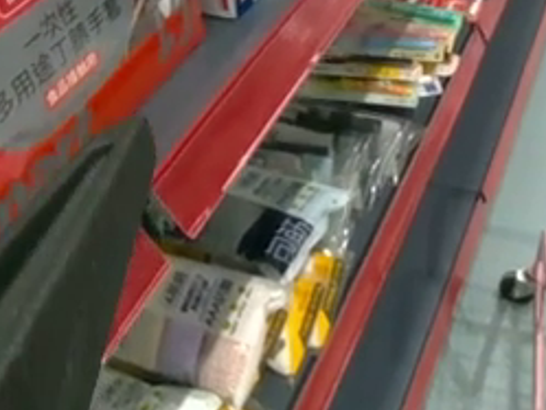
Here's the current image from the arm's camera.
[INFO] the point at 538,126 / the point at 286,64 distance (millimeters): 1393
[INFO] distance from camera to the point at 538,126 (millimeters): 1694
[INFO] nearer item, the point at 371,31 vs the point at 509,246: point at 371,31
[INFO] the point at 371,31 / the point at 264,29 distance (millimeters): 721
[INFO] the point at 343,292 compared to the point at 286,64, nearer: point at 286,64
